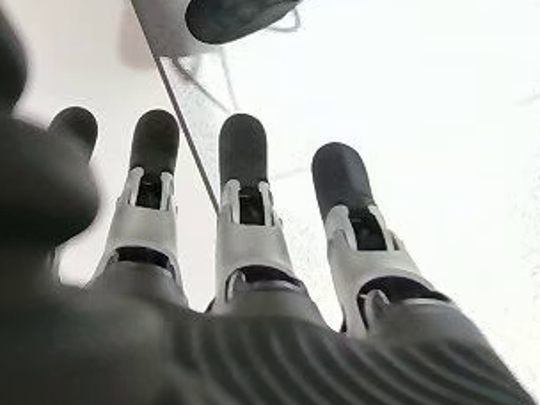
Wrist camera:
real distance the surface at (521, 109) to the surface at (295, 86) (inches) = 9
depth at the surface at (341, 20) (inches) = 22
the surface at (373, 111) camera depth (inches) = 24
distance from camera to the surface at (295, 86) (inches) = 23
